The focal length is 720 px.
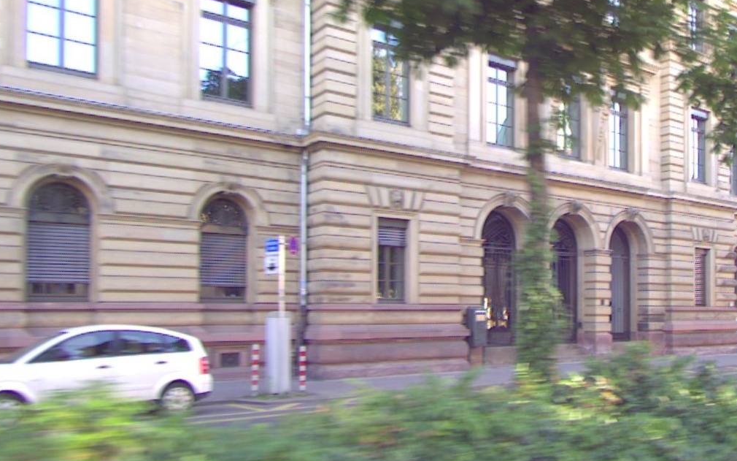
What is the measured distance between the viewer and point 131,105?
16603 mm

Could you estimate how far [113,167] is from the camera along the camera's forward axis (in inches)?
656

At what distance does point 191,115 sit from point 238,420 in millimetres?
8374

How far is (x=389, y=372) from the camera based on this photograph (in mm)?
17922

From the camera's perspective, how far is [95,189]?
1650cm

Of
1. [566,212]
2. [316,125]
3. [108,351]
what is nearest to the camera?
[108,351]

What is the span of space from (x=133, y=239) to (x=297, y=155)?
4.39 metres

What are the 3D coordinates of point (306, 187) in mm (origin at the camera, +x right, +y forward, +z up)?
(-1507, 18754, 1022)

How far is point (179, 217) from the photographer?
56.5 feet

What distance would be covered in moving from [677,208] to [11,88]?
2075 cm

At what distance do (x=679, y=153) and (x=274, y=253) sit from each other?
1729 cm

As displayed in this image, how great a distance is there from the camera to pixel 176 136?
17410 millimetres

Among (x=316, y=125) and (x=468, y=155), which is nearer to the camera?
(x=316, y=125)

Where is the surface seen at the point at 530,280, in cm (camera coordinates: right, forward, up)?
(166, 720, -48)

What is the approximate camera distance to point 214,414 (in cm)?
1173

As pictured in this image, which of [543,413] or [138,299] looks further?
[138,299]

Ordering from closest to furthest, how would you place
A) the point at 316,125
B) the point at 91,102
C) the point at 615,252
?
the point at 91,102
the point at 316,125
the point at 615,252

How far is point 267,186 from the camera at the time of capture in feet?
60.2

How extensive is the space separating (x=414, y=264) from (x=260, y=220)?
13.5 feet

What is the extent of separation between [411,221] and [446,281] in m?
1.89

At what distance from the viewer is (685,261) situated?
25.3 meters

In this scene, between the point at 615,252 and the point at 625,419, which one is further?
the point at 615,252

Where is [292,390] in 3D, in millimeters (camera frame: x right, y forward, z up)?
(-1554, 15247, -3216)
